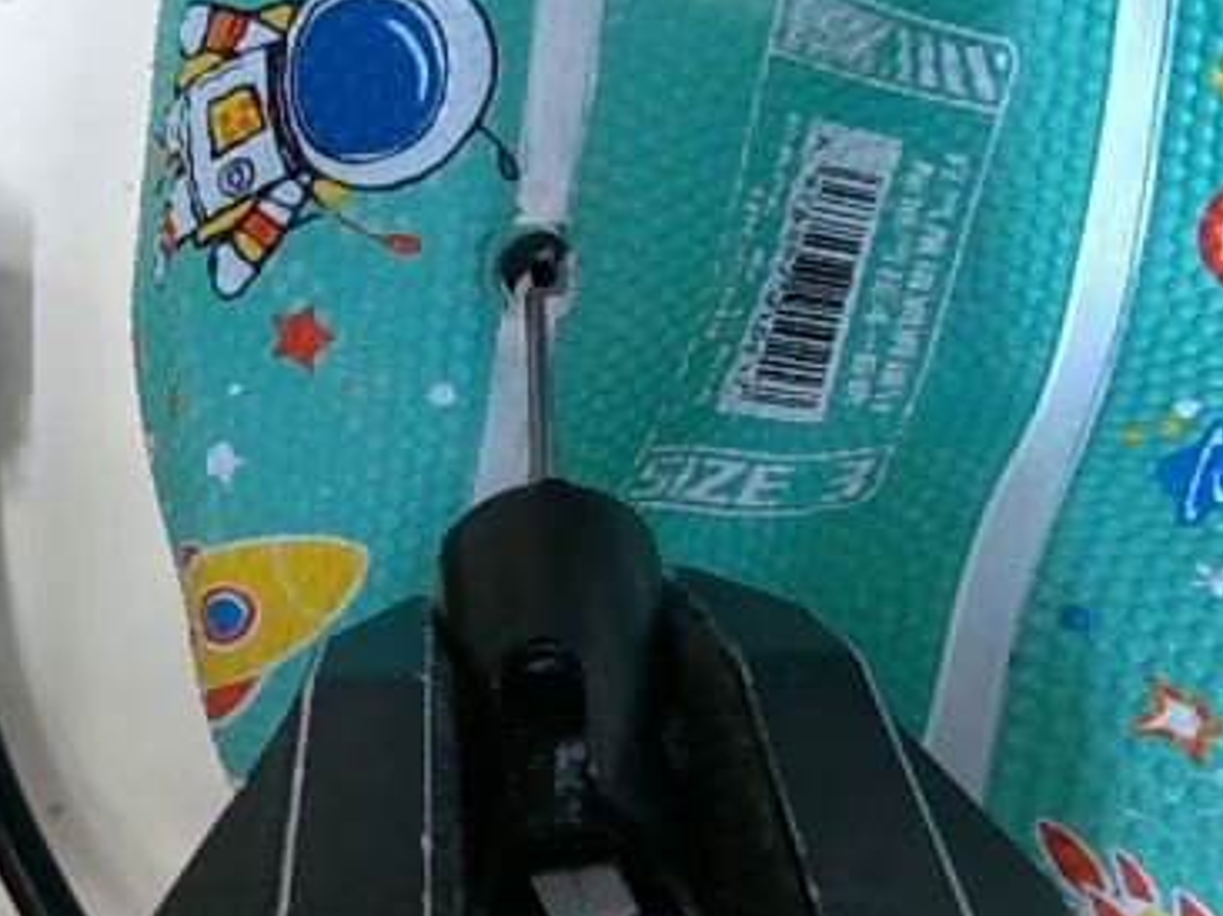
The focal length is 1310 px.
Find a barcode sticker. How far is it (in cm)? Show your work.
Position in the image: (780, 379)
Edges: (769, 415), (854, 130)
Span in pixels = √((854 - 769)² + (415 - 130)²) = 297 px
Physical span ≈ 2.8 cm
Distance from the camera = focal length × physical span / span in pixels = 1310 × 2.8 / 297 = 12.4 cm
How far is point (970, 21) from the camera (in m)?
0.126
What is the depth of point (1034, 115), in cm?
12.7
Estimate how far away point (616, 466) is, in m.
0.121
